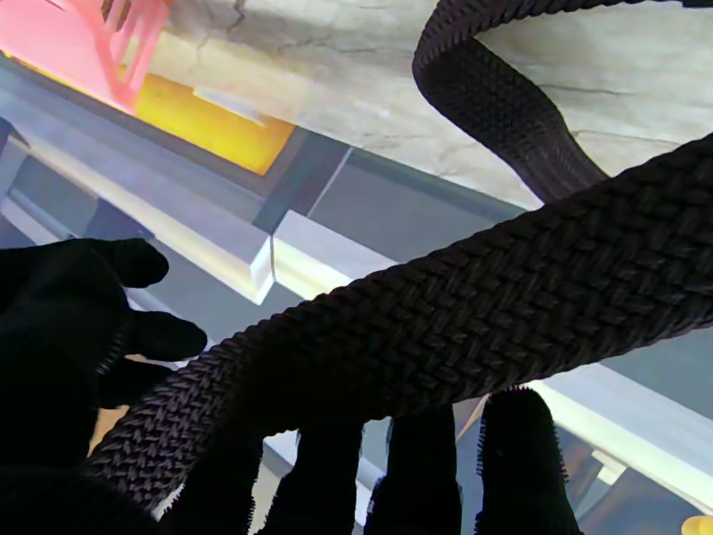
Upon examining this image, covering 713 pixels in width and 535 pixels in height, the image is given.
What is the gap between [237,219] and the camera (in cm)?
51.5

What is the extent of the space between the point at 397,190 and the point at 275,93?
0.463 feet

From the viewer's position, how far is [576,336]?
0.098 m

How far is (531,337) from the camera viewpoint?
100 mm

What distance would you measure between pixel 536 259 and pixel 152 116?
2.031ft

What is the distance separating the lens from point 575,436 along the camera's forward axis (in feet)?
1.198

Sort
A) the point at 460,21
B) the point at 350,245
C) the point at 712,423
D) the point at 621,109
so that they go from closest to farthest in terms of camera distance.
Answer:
the point at 460,21 < the point at 621,109 < the point at 712,423 < the point at 350,245

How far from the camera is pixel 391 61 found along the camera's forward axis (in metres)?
0.272

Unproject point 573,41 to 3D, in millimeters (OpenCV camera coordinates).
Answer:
(73, -78, 189)

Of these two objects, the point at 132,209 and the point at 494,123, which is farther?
the point at 132,209

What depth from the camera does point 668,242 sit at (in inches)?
3.63

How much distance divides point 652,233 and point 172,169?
1.834 ft

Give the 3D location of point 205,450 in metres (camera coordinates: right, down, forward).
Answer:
(-0.038, 0.046, 0.115)

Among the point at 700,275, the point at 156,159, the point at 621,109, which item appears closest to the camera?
the point at 700,275

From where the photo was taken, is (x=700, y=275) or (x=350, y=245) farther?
(x=350, y=245)

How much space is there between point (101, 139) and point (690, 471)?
699 mm

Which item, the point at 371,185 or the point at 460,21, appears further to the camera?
the point at 371,185

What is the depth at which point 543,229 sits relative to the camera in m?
0.098

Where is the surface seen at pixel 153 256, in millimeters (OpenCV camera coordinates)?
(-80, -5, 184)

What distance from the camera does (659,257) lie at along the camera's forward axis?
0.304ft

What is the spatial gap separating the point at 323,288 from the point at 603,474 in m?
0.255

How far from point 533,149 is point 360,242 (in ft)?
0.792

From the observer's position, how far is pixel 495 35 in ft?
0.677
